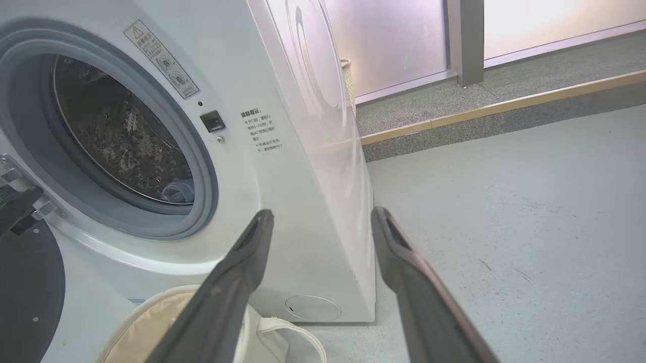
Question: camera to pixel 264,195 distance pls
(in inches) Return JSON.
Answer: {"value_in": 12.8}

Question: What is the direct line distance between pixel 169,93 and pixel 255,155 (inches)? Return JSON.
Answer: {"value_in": 4.7}

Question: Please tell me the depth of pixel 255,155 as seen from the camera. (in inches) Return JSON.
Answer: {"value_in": 11.5}

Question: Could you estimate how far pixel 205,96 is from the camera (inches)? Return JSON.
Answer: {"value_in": 10.8}

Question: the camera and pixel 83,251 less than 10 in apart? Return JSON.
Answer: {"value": false}

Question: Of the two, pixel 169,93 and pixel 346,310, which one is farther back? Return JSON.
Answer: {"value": "pixel 346,310"}

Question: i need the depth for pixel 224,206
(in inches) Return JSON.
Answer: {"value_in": 15.0}

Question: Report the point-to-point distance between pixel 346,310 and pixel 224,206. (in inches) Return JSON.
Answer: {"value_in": 12.1}

